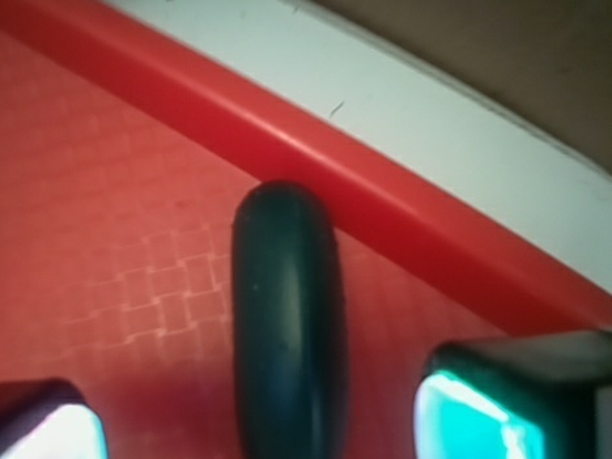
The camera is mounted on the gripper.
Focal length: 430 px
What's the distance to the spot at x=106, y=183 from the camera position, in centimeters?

14 centimeters.

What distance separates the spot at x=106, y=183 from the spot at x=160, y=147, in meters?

0.02 meters.

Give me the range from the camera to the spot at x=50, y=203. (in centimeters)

13 centimeters.

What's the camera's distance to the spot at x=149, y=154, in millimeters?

141 millimeters.

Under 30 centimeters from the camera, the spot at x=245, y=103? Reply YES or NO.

YES.

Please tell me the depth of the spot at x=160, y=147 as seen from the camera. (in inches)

6 inches.

